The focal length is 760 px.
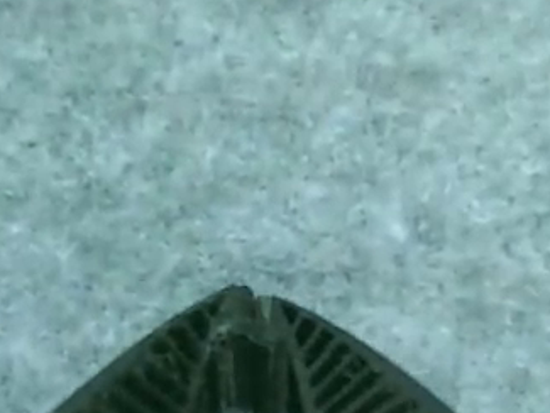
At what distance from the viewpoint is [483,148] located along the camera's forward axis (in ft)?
0.408

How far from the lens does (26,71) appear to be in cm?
12.8

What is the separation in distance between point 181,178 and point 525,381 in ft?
0.215

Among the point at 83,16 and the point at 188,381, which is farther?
the point at 83,16

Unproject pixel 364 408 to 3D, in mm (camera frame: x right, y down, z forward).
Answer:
(11, 24, 94)

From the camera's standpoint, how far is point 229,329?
10.6cm

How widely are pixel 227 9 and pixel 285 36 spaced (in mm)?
11

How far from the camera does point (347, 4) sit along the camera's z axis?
0.409ft

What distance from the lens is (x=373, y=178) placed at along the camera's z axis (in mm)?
125

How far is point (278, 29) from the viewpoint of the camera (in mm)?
125

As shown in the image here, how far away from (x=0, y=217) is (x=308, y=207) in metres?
0.050

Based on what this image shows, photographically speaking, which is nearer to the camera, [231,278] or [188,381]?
[188,381]

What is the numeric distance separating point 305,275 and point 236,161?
0.072 ft

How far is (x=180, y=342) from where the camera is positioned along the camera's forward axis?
0.106m

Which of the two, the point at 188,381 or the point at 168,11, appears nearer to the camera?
the point at 188,381

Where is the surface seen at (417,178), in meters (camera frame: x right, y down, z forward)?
(0.024, -0.005, 0.125)

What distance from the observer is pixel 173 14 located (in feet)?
0.414

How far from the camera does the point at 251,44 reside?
12.6cm

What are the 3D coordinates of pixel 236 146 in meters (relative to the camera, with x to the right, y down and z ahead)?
(-0.006, -0.010, 0.126)

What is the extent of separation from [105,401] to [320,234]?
0.046 metres
